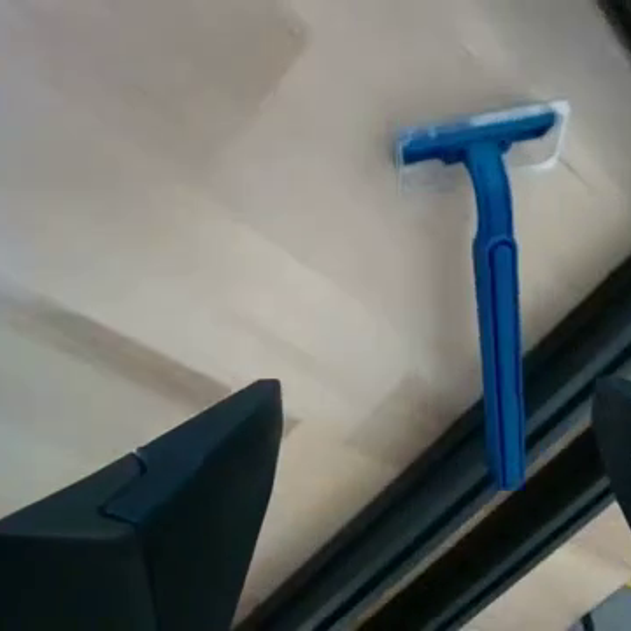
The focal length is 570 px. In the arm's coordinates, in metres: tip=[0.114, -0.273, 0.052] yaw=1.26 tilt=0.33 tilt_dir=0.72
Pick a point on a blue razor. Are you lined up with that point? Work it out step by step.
Blue razor: at (491, 263)
Where the gripper would land: (373, 274)
Gap right in the picture ≈ 0.024 m
Gap up in the picture ≈ 0.011 m
Picture right, in the arm's axes = (cos(yaw), sin(yaw)) = (cos(1.26), sin(1.26)) = (0.306, 0.952)
Picture up, in the arm's axes = (-sin(yaw), cos(yaw)) = (-0.952, 0.306)
Move = gap right × picture right + gap up × picture up = 0.024 × (0.306, 0.952) + 0.011 × (-0.952, 0.306) = (-0.003, 0.026) m
Goal = tip + move = (0.114, -0.273) + (-0.003, 0.026) = (0.111, -0.247) m
Distance to move = √((-0.003)² + 0.026²) = 0.026 m
Lined up (within 0.02 m)? 0.026 ≥ 0.02, so no
